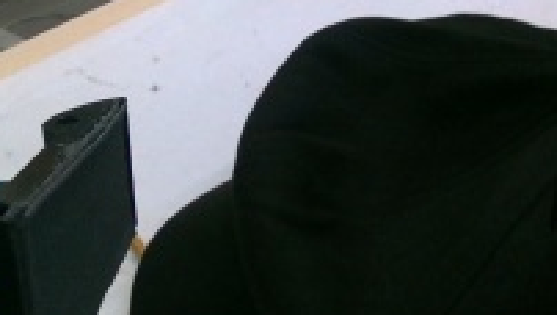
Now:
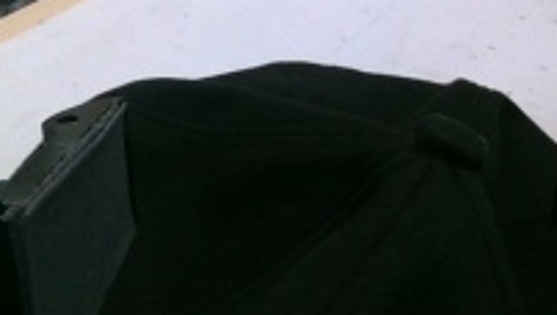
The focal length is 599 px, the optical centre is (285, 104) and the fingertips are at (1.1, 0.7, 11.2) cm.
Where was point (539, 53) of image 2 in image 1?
out of view
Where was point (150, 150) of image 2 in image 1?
[373, 73]
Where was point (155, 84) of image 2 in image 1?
[371, 21]
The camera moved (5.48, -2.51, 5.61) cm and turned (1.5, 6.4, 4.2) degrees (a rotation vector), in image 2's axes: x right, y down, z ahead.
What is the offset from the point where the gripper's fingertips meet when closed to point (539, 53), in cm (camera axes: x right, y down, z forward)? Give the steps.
Match in image 1: out of view, so can't triangulate
Depth ≈ 34.0 cm
Right of the camera = (x - centre x) · depth / focal length = (539 - 285) · 34.0 / 599 = 14.4 cm
Down from the camera = (y - centre y) · depth / focal length = (53 - 104) · 34.0 / 599 = -2.9 cm
Offset = (right, down, depth) - fingertips = (14.4, -2.9, 34.0) - (1.1, 0.7, 11.2) = (13.3, -3.6, 22.8) cm
Between the fingers? no
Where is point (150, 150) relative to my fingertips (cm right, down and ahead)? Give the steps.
Match in image 1: (373, 73)
Lens distortion: small
Without the rotation = (373, 73) rotated by (-1.5, -6.4, -4.2) degrees = (304, 85)
Disparity in x = 304 - 150 = 154 px
Pixels from centre = 304 - 285 = 19 px
Depth = (focal length · move right - pixels from centre · move ahead) / disparity = (599 · 5.48 - 19 · 5.61) / 154 = (3282.52 - 106.59) / 154 = 3175.93 / 154 = 20.6 cm
Right of the camera = (x - centre x) · depth / focal length = (150 - 285) · 20.6 / 599 = -4.6 cm
Down from the camera = (y - centre y) · depth / focal length = (150 - 104) · 20.6 / 599 = 1.6 cm
Offset = (right, down, depth) - fingertips = (-4.6, 1.6, 20.6) - (1.1, 0.7, 11.2) = (-5.7, 0.9, 9.4) cm
Between the fingers? no
